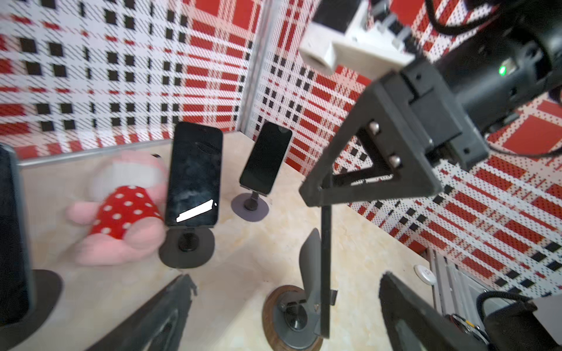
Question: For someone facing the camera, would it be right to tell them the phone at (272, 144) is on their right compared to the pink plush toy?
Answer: no

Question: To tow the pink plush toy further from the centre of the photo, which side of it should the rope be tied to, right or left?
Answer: left

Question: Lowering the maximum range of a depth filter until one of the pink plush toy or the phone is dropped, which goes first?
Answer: the phone

